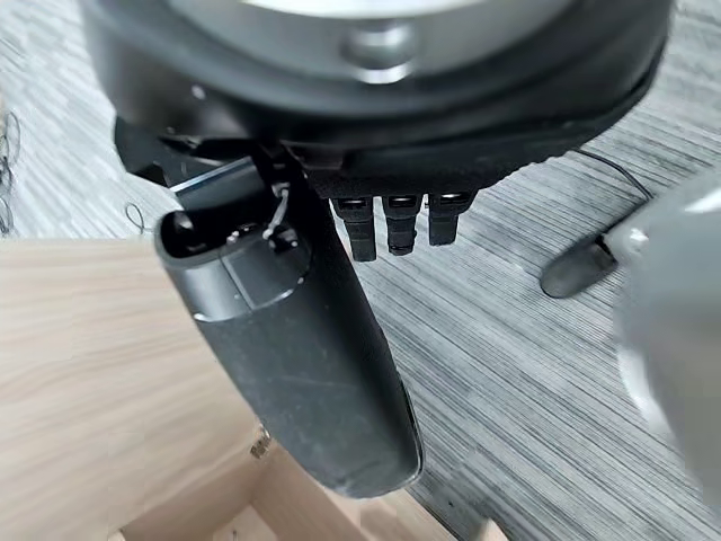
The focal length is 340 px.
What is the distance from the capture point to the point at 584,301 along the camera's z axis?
1.797ft

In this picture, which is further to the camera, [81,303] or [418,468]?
[81,303]

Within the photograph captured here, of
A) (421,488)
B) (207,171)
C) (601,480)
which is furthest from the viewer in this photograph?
(421,488)

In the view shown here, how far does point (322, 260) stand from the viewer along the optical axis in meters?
0.070

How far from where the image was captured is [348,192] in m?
0.079

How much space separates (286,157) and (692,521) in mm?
778

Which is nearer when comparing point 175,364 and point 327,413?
point 327,413

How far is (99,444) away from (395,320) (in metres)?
0.512

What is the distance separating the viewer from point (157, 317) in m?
0.384

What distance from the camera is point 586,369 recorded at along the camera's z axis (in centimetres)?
55.6

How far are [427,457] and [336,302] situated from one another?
2.455ft

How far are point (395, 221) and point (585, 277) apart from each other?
506mm

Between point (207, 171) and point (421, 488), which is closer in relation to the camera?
point (207, 171)

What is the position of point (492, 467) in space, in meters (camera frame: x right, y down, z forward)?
(0.254, 0.347, 0.645)

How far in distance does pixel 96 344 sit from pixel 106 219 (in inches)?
48.54

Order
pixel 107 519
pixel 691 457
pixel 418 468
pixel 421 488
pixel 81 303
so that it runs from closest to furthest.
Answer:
pixel 418 468
pixel 691 457
pixel 81 303
pixel 107 519
pixel 421 488

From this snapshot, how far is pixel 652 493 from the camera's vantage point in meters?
0.525

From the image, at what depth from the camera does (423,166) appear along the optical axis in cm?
6.6

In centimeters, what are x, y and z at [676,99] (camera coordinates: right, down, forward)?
(44.3, -25.5, 46.9)

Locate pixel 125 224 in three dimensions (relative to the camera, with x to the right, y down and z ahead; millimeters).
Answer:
(-836, -209, 1234)

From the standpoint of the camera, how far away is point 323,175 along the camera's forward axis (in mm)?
69

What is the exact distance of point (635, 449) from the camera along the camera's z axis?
0.532 metres

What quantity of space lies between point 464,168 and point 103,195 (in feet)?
5.309
